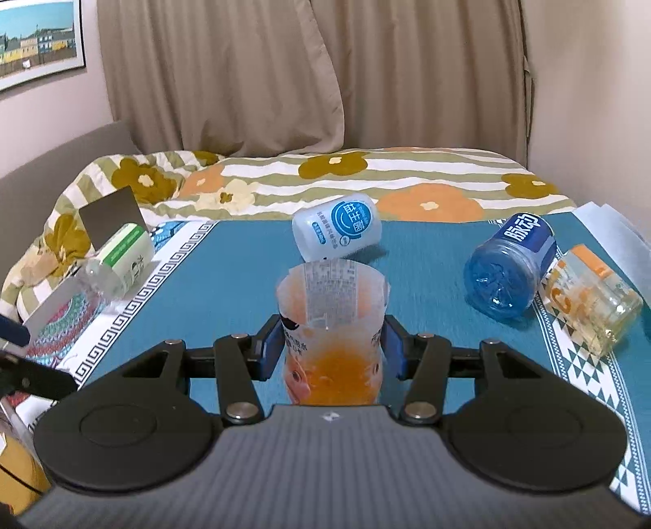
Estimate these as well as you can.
Input: Which object lies further away from the lens, the orange cup near column 332, row 322 or the blue cup near column 509, row 269?
Output: The blue cup.
Input: From this vantage point, how far off is the spot at pixel column 372, row 157? Round it.
Output: Around 109 cm.
Input: What distance separates the spot at pixel column 161, row 284 from the camera? Round it.
Output: Estimated at 32 cm.
Input: Say how far the blue cup near column 509, row 269 is from the spot at pixel column 419, row 104. Round it.
Output: 131 cm or so.
Input: I need the actual distance from the spot at pixel column 261, row 35 to the orange cup near column 332, row 322, not the on-screen one. Round it.
Output: ~147 cm
